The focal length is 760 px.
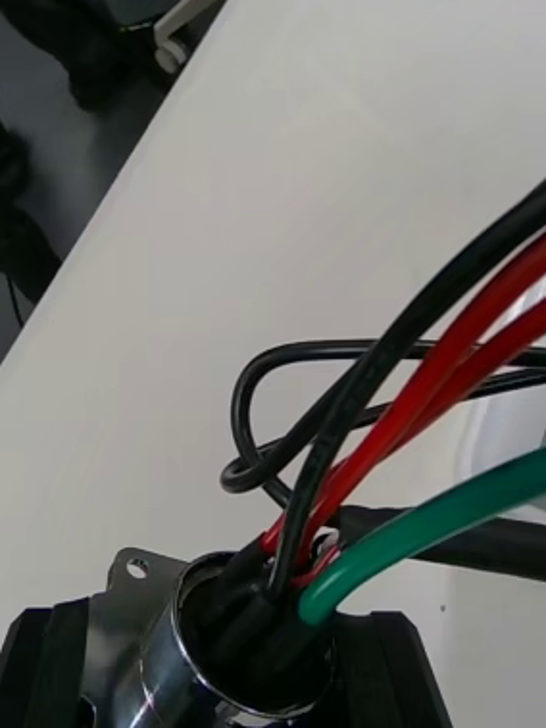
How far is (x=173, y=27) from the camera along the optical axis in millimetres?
1393

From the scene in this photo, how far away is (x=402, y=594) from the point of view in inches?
13.71

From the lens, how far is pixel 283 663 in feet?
0.31

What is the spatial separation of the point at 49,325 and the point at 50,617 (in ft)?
1.15

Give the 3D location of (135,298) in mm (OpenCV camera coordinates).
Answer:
(-79, -38, 429)

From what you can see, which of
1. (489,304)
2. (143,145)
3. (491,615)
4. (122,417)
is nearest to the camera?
(489,304)

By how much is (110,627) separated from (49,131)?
57.58 inches

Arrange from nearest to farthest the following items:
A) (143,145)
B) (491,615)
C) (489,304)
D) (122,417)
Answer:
(489,304)
(491,615)
(122,417)
(143,145)

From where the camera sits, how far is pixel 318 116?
461 millimetres

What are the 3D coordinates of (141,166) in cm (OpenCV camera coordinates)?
(-8.3, -12.6, 46.5)

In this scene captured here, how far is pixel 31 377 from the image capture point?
1.368 feet

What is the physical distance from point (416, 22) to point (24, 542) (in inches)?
15.57

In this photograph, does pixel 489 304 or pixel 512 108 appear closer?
pixel 489 304

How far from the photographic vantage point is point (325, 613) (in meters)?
0.09

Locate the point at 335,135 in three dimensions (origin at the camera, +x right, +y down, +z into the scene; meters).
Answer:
(0.038, -0.140, 0.453)

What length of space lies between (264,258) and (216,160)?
0.260 feet

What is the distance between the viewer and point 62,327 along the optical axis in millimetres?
427

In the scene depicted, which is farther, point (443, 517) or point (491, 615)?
point (491, 615)

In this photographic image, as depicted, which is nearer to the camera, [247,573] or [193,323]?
[247,573]

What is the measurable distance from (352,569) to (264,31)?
1.578 feet

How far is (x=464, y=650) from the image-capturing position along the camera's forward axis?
13.26 inches

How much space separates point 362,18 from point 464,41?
0.07 metres

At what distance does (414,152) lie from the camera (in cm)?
44.1
